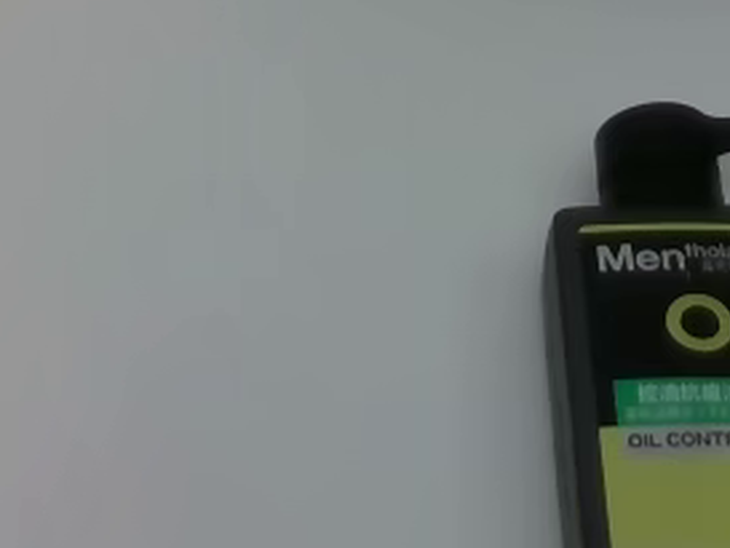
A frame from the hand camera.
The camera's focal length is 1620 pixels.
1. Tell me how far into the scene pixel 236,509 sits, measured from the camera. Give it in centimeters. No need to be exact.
41 centimeters, roughly.
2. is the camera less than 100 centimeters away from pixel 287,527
yes
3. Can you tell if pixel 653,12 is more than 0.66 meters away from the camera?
no
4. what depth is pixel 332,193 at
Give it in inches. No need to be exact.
The camera is 18 inches from pixel 332,193.
